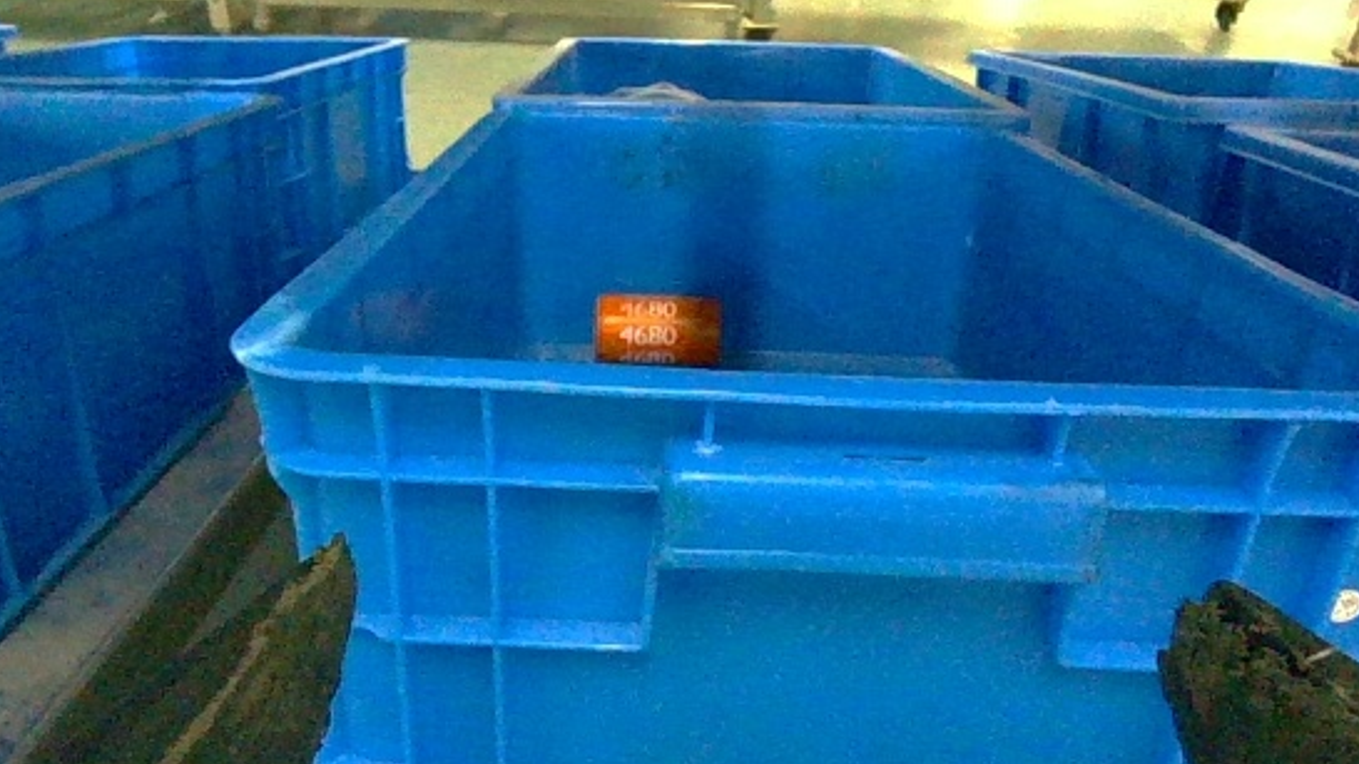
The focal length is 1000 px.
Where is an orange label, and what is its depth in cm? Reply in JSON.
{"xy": [653, 329], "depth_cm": 61.1}
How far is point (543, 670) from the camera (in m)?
0.272
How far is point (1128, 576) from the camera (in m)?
0.257
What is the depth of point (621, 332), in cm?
60.9
